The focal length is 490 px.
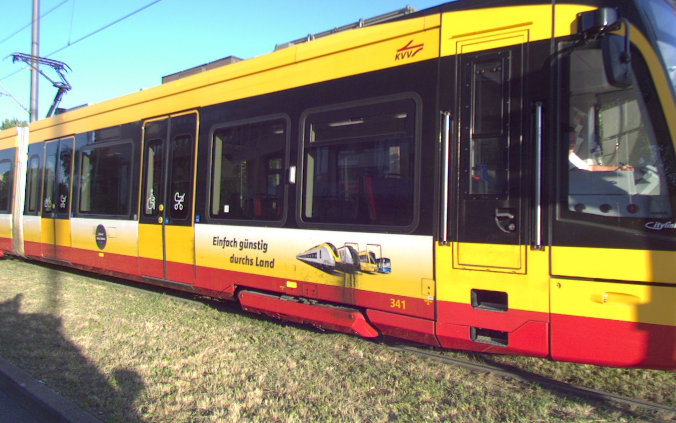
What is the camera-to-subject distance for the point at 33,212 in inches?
416

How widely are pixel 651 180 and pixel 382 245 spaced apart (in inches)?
89.4

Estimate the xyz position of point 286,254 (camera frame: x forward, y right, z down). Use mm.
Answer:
(5443, -570, 463)

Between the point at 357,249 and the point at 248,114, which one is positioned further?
the point at 248,114

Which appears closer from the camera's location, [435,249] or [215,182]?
[435,249]

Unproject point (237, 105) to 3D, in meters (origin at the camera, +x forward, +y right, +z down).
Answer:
(6.20, -1.27, -1.31)

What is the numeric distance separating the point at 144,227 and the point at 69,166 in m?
3.30

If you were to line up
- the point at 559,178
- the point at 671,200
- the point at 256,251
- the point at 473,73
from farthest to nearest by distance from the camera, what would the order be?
the point at 256,251 > the point at 473,73 > the point at 559,178 > the point at 671,200

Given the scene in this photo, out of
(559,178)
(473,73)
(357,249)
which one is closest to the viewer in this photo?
(559,178)

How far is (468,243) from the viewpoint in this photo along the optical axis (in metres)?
4.13

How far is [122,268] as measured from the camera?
7901 millimetres

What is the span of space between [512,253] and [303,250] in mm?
2227

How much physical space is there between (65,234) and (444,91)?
8.16m

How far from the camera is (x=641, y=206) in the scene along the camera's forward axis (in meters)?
3.61

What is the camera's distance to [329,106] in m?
5.07

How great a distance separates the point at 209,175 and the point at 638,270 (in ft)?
15.9

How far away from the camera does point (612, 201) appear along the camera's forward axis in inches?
145

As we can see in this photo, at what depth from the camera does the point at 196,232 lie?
657cm

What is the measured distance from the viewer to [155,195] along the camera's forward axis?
739 centimetres

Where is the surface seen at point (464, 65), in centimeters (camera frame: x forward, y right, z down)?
(423, 109, -122)

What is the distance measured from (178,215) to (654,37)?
18.6 ft

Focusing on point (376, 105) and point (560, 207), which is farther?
point (376, 105)

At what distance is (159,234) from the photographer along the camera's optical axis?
23.7ft
